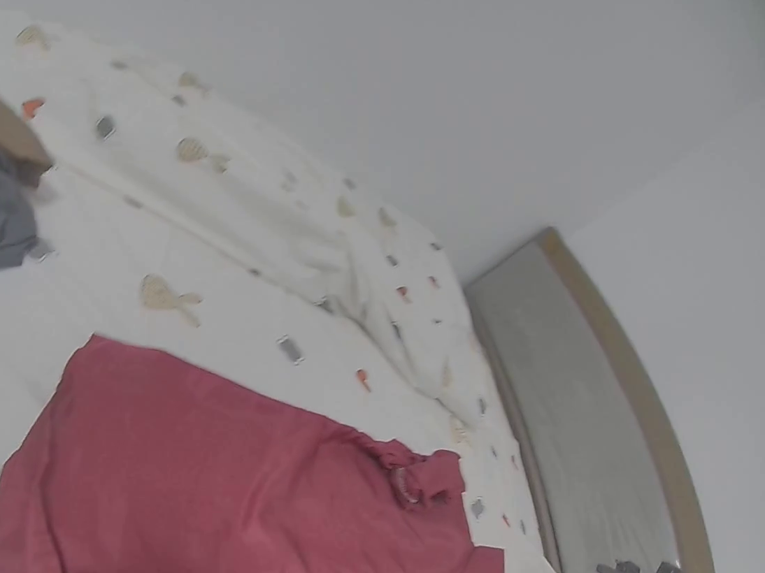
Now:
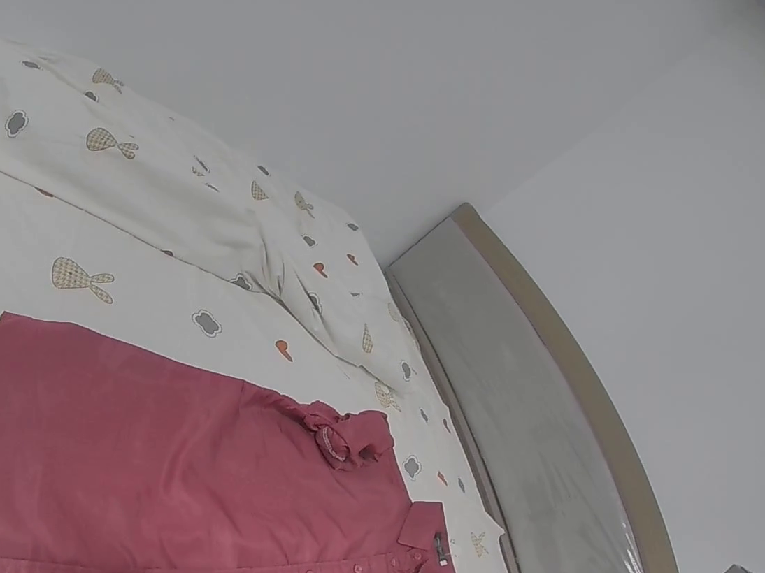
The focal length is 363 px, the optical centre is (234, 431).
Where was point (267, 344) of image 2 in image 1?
[348, 373]
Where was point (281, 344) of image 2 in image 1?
[361, 373]
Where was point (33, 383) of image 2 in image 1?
[121, 413]
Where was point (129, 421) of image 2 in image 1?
[214, 456]
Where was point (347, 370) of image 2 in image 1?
[424, 404]
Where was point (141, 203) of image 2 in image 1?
[230, 219]
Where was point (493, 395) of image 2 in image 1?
[565, 435]
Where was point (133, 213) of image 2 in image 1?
[222, 229]
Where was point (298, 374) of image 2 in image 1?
[376, 407]
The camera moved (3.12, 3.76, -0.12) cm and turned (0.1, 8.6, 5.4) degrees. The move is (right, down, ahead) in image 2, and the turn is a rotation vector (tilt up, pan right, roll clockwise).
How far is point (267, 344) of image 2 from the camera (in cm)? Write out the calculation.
In image 1: (348, 373)
Lens distortion: small
Corrected for the turn = (348, 373) rotated by (-0.1, -8.6, -5.4) degrees = (285, 368)
Shift in y = 368 - 344 = 24 px
Pixels from centre = 368 - 431 = -63 px
Depth = (focal length * move down - pixels from centre * move ahead) / shift = (363 * 3.76 - (-63) * (-0.12)) / 24 = (1364.88 - 7.56) / 24 = 1357.32 / 24 = 56.6 cm
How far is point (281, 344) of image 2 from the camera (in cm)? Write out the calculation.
In image 1: (361, 373)
Lens distortion: small
Corrected for the turn = (361, 373) rotated by (-0.1, -8.6, -5.4) degrees = (297, 367)
Shift in y = 367 - 344 = 23 px
Pixels from centre = 367 - 431 = -64 px
Depth = (focal length * move down - pixels from centre * move ahead) / shift = (363 * 3.76 - (-64) * (-0.12)) / 23 = (1364.88 - 7.68) / 23 = 1357.2 / 23 = 59.0 cm
